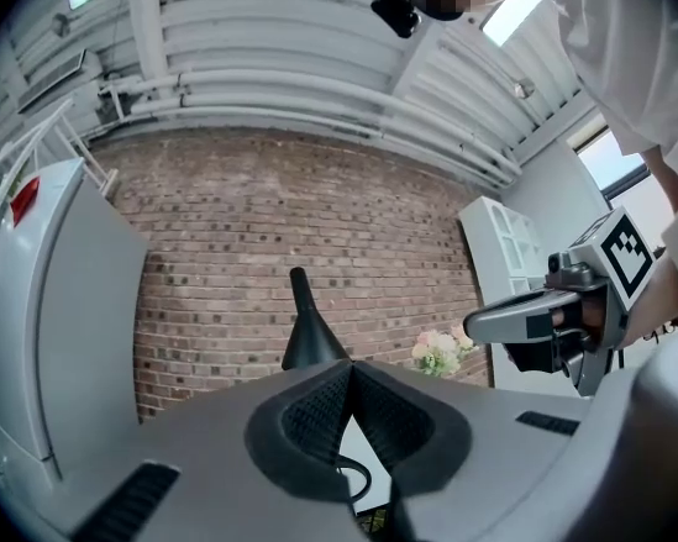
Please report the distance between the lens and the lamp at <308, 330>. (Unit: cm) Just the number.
36.1
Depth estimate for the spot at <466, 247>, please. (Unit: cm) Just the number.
137.4
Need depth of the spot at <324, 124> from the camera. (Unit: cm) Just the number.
118.5
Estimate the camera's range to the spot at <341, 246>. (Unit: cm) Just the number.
104.7
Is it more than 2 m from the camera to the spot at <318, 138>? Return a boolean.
False
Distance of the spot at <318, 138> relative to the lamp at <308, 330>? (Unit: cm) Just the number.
150.3
